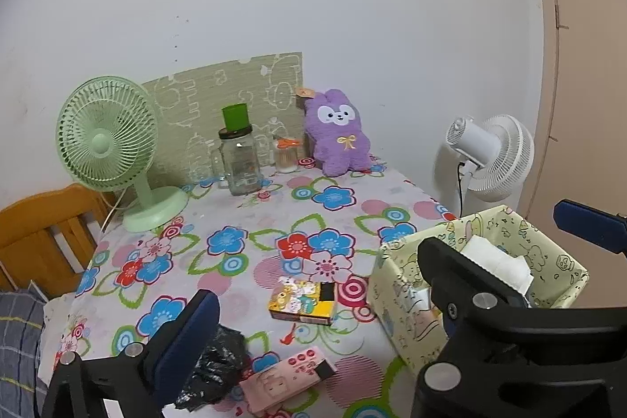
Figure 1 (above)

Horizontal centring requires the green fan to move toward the right.
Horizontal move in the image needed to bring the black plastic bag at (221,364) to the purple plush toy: right.
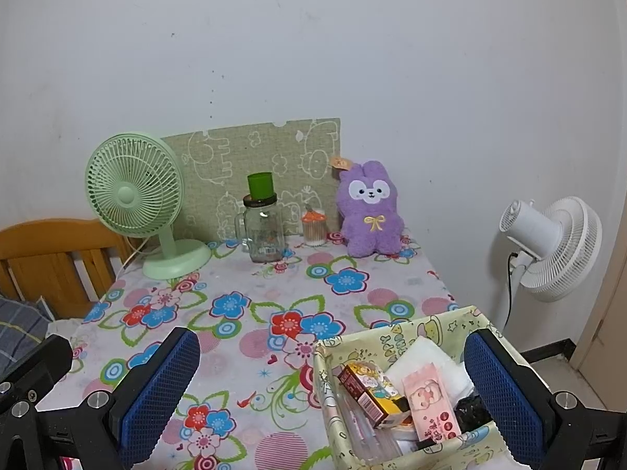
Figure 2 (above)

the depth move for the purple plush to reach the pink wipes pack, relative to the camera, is closer
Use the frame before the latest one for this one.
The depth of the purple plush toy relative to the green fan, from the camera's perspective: farther.
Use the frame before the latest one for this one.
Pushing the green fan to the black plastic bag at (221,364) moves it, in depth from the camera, closer
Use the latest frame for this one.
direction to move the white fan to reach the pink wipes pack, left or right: left
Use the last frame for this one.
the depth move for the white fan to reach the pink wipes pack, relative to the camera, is closer
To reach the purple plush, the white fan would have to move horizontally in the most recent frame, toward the left.
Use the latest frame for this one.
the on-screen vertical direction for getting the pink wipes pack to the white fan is up
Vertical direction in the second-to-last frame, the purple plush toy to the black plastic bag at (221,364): down.
